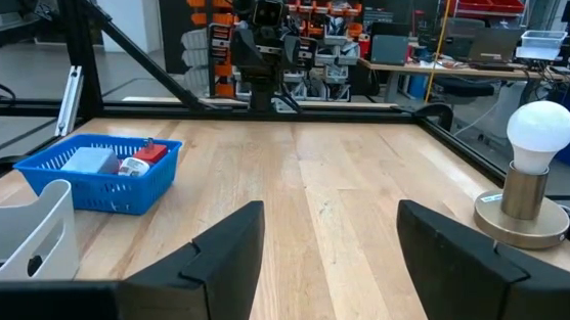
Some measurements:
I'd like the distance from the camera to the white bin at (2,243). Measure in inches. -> Close to 12 inches.
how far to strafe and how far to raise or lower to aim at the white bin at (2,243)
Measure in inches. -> That's 11 inches to the left and 5 inches down.
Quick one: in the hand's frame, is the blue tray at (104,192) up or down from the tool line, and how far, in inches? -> The TCP, moving up or down in the end effector's frame to center on the blue tray at (104,192), needs to go 4 inches down.
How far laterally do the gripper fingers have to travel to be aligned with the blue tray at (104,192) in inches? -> My estimate is 9 inches to the left.
